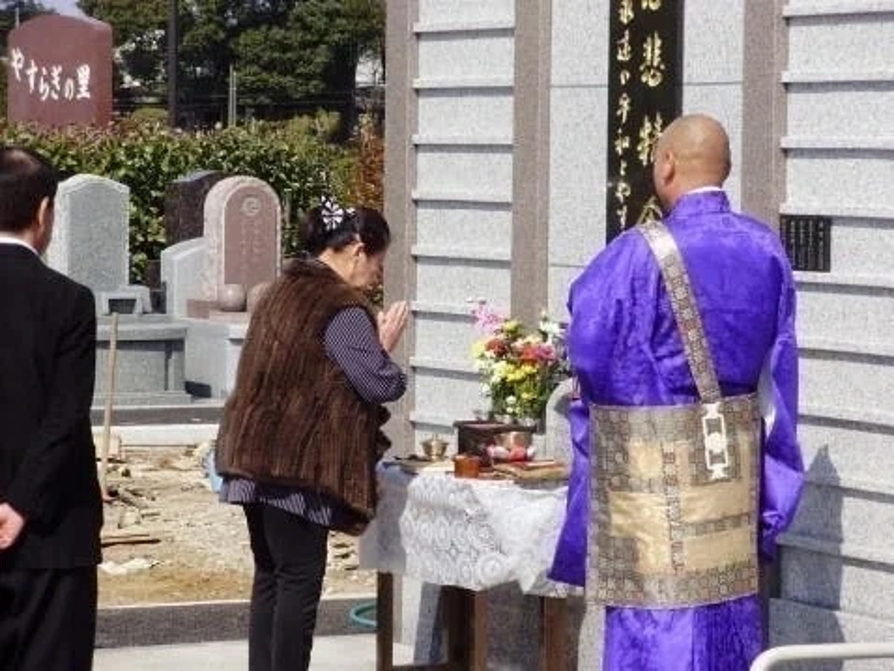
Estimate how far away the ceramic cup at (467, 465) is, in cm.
764.5
